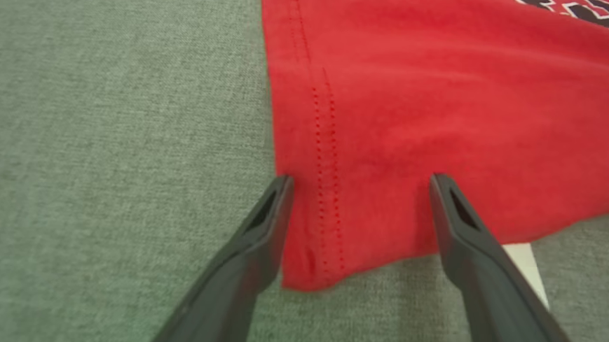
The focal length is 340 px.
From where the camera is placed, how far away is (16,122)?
134 mm

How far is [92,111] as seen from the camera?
5.35 inches

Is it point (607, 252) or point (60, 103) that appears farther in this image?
point (60, 103)

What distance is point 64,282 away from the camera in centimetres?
10.6

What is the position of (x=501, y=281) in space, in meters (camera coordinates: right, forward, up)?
(0.041, 0.065, -0.023)

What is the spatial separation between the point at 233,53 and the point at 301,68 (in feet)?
0.110

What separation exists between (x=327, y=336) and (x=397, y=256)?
0.033 meters

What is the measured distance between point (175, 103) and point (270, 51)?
0.043 m

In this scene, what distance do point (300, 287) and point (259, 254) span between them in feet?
0.090

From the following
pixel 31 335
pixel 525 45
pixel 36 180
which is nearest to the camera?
pixel 31 335

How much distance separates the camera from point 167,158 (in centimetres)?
12.5

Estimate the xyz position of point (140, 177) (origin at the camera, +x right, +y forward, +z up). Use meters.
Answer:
(-0.054, 0.121, -0.002)

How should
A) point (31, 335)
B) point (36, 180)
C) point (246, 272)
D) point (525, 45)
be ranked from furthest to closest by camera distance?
point (525, 45) → point (36, 180) → point (31, 335) → point (246, 272)

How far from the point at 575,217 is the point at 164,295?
0.142 metres

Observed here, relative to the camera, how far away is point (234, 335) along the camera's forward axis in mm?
71

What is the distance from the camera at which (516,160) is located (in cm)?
12.2

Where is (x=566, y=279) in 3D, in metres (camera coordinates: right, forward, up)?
(0.087, 0.099, -0.036)

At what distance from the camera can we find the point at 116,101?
0.138 meters

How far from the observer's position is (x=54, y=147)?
0.128m

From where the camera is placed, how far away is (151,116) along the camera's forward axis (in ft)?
0.440

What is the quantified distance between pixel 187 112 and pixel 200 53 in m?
0.033

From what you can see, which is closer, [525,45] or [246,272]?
[246,272]

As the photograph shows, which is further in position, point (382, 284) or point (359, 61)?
point (359, 61)
